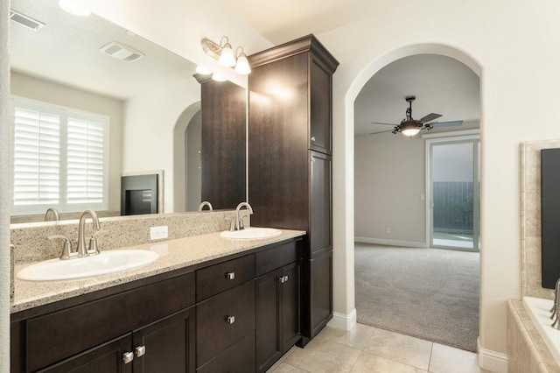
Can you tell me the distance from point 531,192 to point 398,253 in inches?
160

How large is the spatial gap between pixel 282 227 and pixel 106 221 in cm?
129

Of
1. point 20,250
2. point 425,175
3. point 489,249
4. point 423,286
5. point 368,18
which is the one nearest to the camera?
point 20,250

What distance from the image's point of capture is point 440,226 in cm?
612

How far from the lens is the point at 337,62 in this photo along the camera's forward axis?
2553mm

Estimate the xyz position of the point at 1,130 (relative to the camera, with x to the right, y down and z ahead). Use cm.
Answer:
(-54, -11, 54)

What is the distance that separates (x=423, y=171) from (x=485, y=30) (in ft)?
15.0

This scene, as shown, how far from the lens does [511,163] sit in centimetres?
192

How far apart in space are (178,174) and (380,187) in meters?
5.65

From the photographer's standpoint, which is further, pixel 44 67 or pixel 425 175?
pixel 425 175

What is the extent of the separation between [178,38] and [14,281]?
1725 millimetres

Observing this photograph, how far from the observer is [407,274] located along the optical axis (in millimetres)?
4191

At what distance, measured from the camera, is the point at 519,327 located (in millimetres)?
1572

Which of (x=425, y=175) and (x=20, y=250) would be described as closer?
(x=20, y=250)

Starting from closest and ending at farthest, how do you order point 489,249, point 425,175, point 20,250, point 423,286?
1. point 20,250
2. point 489,249
3. point 423,286
4. point 425,175

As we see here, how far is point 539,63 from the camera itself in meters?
1.86

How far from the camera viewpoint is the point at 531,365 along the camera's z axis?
4.33 ft

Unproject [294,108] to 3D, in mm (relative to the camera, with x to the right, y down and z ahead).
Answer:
(120, -649, 2297)

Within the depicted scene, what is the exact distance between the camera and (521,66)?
1.90m

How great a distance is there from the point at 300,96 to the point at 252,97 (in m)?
0.52

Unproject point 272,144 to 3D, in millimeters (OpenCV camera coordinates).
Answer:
(-65, -362, 2412)

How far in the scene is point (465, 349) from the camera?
85.7 inches
